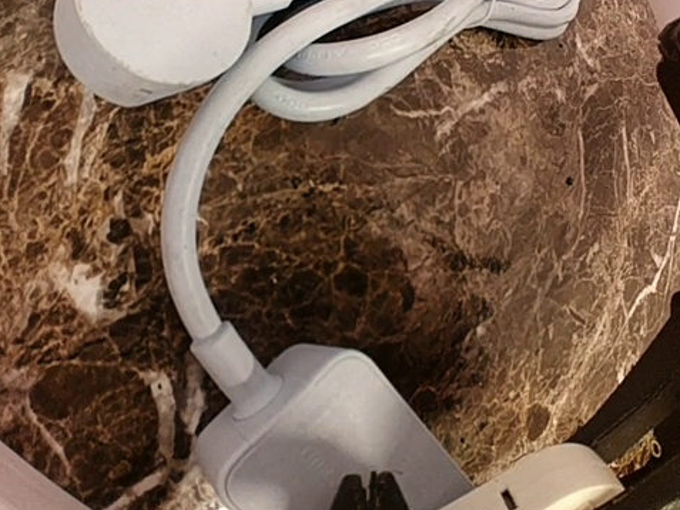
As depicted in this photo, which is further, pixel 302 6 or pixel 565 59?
pixel 565 59

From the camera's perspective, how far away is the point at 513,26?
15.8 cm

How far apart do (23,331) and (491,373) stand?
0.14 meters

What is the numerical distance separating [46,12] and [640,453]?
0.34m

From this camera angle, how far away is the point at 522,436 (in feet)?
0.57

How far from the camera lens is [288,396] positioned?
9.6cm

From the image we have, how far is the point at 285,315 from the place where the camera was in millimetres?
123

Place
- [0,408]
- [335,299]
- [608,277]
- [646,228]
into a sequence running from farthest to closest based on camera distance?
1. [646,228]
2. [608,277]
3. [335,299]
4. [0,408]

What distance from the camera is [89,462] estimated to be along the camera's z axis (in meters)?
0.10

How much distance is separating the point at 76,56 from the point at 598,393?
0.24 meters

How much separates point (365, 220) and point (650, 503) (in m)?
0.10

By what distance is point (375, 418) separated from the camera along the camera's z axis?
0.10m

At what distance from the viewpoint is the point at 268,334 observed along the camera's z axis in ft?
0.39

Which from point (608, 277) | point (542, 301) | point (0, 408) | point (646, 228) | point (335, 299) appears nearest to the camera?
point (0, 408)

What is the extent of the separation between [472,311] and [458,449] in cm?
4.8

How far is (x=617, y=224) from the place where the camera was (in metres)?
0.22

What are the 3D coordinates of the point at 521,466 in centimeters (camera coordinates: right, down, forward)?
(3.9, 4.7, 9.6)

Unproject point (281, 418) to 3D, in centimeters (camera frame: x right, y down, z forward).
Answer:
(-1.2, 3.2, 9.2)

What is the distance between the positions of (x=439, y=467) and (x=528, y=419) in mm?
82

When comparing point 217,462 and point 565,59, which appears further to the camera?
point 565,59

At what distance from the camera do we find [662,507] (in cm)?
7.4

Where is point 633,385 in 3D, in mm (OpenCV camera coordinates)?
(74, 34, 106)

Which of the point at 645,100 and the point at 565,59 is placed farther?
the point at 645,100
